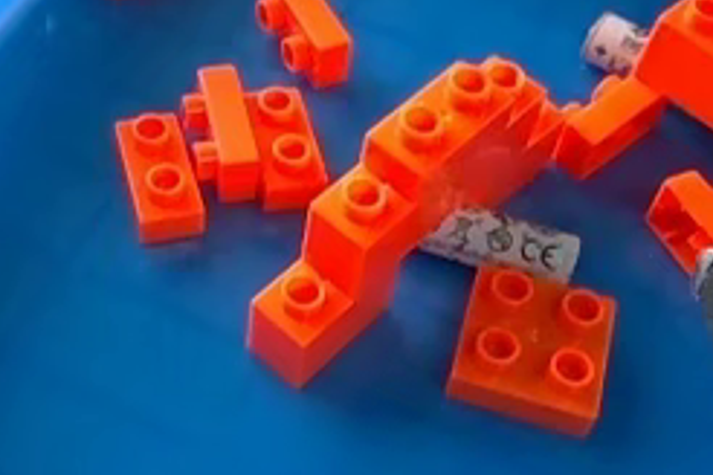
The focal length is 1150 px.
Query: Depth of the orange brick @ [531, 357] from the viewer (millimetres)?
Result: Roughly 234 millimetres.
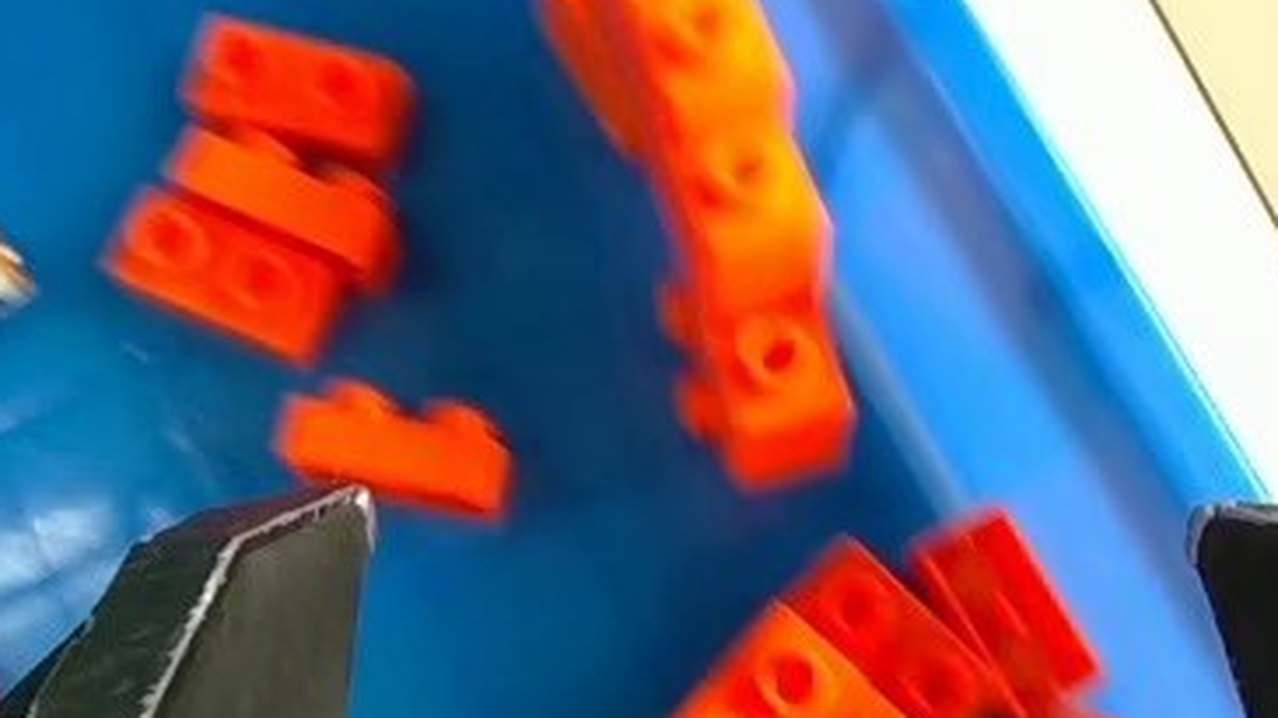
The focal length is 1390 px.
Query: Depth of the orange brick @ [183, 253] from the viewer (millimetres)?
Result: Roughly 201 millimetres.
